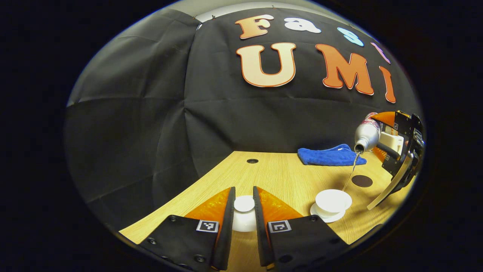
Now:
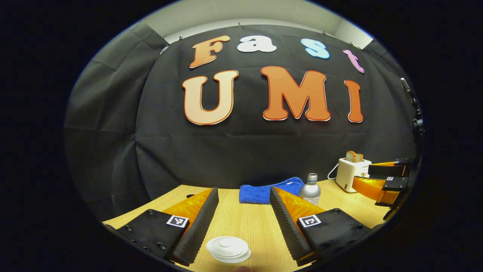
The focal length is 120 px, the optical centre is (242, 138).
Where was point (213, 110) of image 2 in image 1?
[276, 74]
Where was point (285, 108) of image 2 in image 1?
[340, 79]
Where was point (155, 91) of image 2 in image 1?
[204, 58]
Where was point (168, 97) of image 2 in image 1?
[221, 62]
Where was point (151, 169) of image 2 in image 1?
[202, 136]
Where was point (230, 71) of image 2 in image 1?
[287, 43]
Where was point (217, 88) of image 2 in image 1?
[276, 55]
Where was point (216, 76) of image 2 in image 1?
[273, 46]
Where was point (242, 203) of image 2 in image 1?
[307, 165]
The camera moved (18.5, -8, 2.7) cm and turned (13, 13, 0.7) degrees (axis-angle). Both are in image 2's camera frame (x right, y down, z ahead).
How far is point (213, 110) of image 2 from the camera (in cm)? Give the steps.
Same point in image 1: (276, 74)
Lens distortion: too large to triangulate
Depth: about 58.8 cm
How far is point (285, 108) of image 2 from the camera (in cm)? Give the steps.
Same point in image 1: (340, 79)
Lens distortion: too large to triangulate
Depth: about 54.3 cm
